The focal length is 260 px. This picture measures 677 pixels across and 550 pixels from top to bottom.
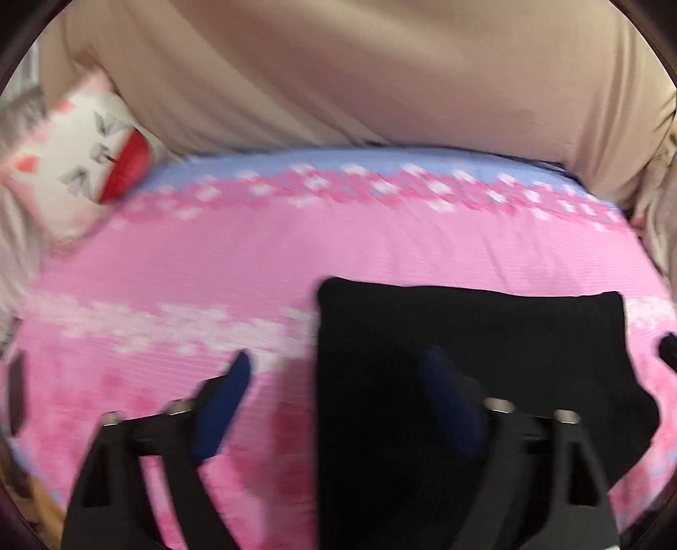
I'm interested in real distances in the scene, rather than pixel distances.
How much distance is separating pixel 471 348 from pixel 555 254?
0.23m

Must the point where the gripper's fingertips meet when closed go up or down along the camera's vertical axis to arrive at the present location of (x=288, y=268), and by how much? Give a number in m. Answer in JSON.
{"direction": "up", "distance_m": 0.051}

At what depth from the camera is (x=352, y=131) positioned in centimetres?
43.6

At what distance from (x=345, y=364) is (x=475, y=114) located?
1.490 ft

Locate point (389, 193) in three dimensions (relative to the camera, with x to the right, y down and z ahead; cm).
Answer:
(7.2, -13.4, 36.5)

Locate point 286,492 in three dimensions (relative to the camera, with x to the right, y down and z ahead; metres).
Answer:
(-0.034, 0.130, 0.123)

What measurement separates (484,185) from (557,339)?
0.31m

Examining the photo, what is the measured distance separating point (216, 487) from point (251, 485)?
0.087ft

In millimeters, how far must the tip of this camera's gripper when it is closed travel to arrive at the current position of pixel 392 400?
64

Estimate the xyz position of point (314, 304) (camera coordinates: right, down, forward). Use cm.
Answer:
(-2.2, 1.8, 23.1)

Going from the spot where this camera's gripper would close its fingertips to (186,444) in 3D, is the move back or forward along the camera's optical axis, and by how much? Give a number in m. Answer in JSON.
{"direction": "back", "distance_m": 0.075}

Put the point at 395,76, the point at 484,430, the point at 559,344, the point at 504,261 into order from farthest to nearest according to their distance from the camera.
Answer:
the point at 395,76 > the point at 504,261 > the point at 559,344 > the point at 484,430

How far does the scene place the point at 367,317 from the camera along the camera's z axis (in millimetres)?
211

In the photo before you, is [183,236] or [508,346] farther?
[183,236]

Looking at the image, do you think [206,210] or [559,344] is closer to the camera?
[559,344]

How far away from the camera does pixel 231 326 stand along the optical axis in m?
0.22

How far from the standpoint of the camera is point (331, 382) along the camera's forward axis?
17.6 centimetres

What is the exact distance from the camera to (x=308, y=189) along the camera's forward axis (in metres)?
0.38

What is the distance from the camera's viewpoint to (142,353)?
192mm

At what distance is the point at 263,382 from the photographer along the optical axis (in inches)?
7.18

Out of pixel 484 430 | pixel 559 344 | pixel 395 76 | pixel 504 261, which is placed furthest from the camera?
pixel 395 76

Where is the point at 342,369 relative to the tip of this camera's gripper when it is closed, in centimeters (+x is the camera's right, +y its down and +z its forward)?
(0.2, 2.7, 5.2)

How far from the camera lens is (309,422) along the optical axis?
16.0cm

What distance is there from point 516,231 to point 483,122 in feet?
0.74

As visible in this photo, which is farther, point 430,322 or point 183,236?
point 183,236

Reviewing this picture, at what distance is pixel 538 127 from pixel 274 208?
1.666ft

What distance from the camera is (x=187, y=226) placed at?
1.088 feet
